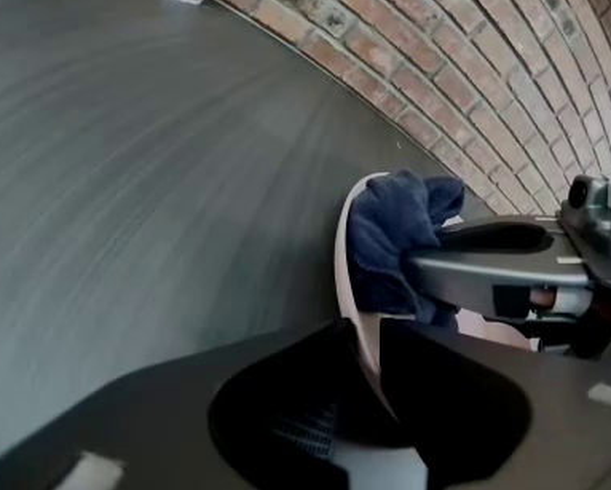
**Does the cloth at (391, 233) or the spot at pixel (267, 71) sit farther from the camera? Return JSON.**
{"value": "spot at pixel (267, 71)"}

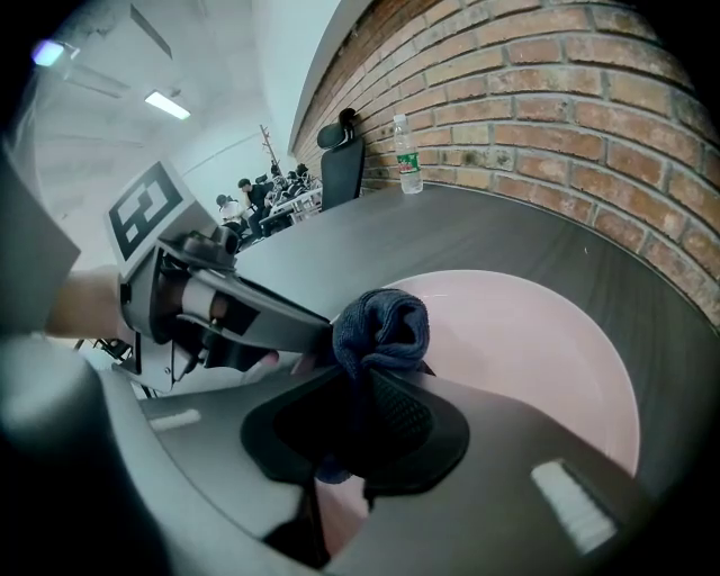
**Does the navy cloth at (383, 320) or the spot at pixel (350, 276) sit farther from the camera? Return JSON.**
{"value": "spot at pixel (350, 276)"}

